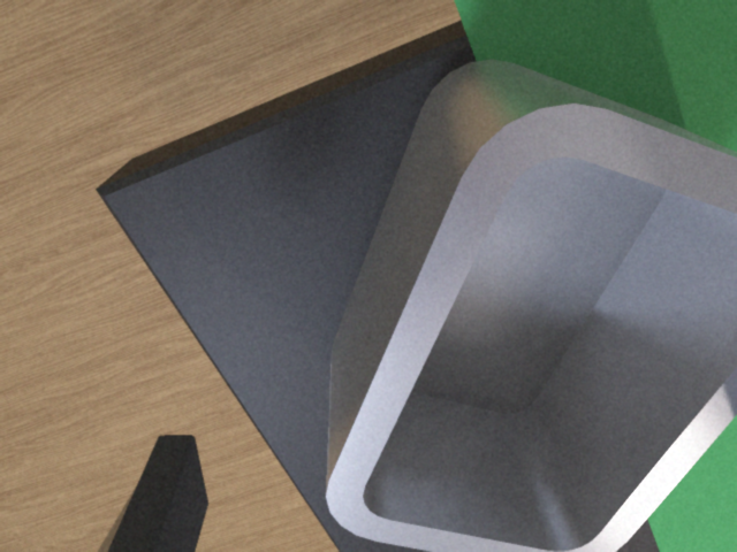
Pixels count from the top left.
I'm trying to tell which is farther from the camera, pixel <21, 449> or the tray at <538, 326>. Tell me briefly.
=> Pixel <21, 449>, I'd say.
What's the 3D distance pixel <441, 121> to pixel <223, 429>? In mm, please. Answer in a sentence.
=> It comes to 1447 millimeters.
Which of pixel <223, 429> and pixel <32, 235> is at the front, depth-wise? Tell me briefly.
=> Looks like pixel <32, 235>.
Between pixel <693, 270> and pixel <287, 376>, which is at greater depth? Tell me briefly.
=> Pixel <287, 376>, I'd say.
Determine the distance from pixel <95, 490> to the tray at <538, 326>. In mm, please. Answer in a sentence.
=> They're about 1696 millimeters apart.
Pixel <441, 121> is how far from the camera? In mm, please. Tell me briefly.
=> 102 millimeters.
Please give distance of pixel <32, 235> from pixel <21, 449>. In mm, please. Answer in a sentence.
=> I get 651 millimeters.
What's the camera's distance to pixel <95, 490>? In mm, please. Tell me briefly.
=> Estimated at 1516 millimeters.
